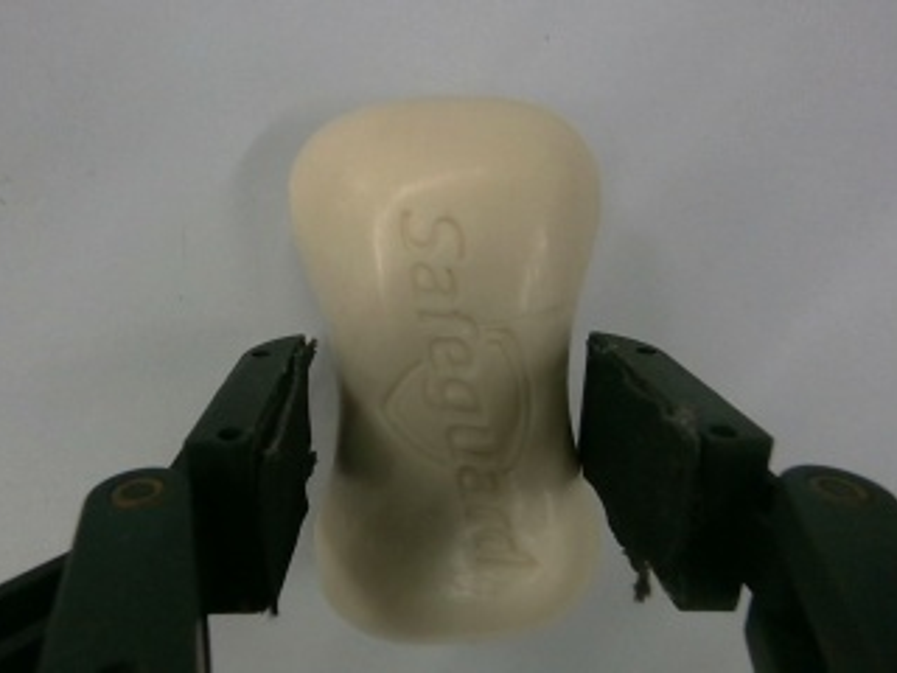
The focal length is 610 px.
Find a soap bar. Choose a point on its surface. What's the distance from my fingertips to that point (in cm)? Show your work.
Where the fingertips would meet: at (450, 377), depth: about 11.4 cm
Soap bar: at (444, 197), depth: about 8.2 cm
Ahead = object depth - fingertip depth = 8.2 - 11.4 = -3.2 cm
Right of the fingertips: about -0.3 cm
Down from the fingertips: about -2.6 cm
Distance = sqrt(ahead^2 + right^2 + down^2) = sqrt((-3.2)^2 + (-0.3)^2 + (-2.6)^2) = 4.1 cm
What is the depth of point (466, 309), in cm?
8.3
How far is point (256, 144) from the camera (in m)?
0.12
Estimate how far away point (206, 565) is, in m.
0.07
